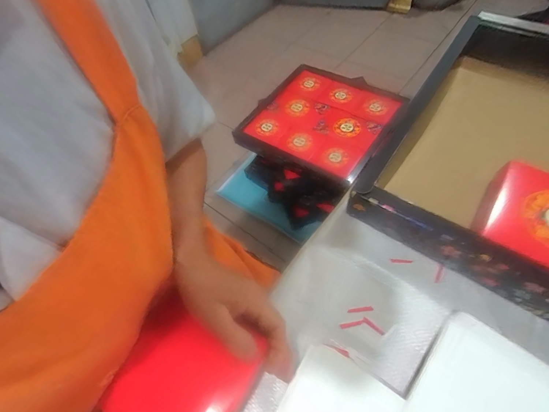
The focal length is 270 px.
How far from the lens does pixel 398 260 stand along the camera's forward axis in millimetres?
331

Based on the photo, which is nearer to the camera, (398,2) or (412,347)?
(412,347)

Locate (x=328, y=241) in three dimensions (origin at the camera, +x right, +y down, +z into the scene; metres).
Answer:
(0.069, 0.046, 0.351)

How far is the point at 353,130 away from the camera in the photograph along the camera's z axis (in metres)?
0.878

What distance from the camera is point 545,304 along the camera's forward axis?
0.887ft

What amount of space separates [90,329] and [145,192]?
0.308ft

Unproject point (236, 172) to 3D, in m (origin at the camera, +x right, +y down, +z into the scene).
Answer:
(-0.177, -0.157, 1.270)

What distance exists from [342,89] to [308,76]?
14.5cm

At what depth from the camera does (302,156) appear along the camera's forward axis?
837 millimetres

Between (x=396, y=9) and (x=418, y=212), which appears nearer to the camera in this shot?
(x=418, y=212)

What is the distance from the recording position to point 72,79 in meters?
0.149

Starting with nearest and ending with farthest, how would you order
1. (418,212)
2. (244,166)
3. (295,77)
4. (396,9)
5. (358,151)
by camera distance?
1. (418,212)
2. (358,151)
3. (295,77)
4. (244,166)
5. (396,9)

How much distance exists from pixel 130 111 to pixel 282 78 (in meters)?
1.933

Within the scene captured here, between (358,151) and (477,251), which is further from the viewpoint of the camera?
(358,151)

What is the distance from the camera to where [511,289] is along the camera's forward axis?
28.2cm

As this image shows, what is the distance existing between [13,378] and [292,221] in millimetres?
971

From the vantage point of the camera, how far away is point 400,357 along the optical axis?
0.283m

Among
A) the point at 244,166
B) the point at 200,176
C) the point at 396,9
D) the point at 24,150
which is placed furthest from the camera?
the point at 396,9

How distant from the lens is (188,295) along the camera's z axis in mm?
240

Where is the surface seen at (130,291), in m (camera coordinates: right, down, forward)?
(-0.103, 0.061, 0.196)

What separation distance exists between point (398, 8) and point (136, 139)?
222.0 centimetres

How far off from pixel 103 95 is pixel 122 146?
0.031m

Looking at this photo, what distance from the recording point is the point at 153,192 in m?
0.204
